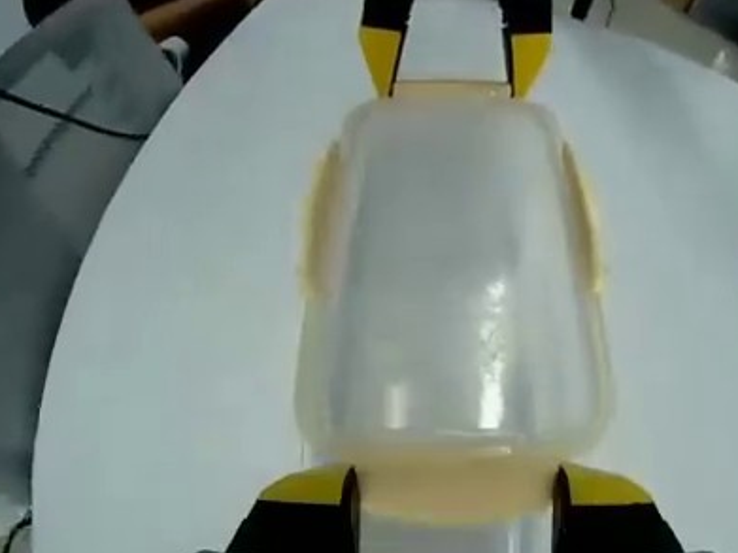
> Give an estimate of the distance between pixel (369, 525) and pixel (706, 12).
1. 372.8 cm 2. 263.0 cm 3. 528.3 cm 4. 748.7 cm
3
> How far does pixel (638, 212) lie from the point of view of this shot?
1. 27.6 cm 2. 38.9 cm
1
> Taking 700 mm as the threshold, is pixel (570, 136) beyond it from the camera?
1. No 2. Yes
1
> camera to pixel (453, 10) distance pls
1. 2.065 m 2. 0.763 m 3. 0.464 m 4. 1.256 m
3
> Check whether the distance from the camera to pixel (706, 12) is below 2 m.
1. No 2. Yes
1
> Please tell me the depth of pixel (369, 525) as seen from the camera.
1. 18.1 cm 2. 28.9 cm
1
